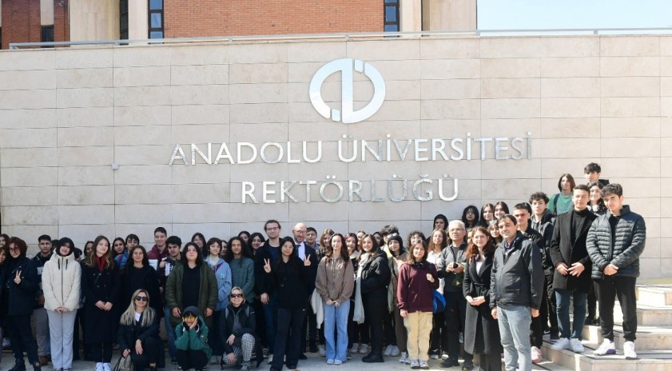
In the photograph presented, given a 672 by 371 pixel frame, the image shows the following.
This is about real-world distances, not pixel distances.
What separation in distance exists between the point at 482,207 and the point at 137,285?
5.97 meters

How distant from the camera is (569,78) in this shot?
42.3 ft

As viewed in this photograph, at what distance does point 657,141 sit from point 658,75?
3.73 feet

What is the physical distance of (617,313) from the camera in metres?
9.47

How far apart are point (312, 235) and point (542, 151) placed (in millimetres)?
4566

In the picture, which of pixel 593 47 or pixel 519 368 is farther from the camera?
pixel 593 47

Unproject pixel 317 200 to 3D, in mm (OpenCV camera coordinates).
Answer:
(-323, 260, 13094)

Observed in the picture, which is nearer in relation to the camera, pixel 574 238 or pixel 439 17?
pixel 574 238

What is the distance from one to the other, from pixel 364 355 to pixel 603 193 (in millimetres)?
3889

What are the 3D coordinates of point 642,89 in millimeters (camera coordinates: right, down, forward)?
(5294, -1661, 12844)

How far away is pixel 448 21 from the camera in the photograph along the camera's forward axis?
18547mm

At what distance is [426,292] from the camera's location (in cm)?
905

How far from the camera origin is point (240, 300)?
31.4 feet

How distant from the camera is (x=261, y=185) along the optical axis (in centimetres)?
1316

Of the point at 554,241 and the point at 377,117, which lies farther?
the point at 377,117

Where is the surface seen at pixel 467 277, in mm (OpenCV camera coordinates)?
(1467, 1018, 8281)

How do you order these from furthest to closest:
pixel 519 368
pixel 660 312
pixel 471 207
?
pixel 471 207
pixel 660 312
pixel 519 368

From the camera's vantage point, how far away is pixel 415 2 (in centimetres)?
1725

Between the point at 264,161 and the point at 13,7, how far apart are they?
13490mm

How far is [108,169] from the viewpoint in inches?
527

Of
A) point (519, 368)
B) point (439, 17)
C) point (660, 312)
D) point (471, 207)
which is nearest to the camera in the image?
point (519, 368)

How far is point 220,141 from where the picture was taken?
13.2 meters

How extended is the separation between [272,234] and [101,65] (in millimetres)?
5756
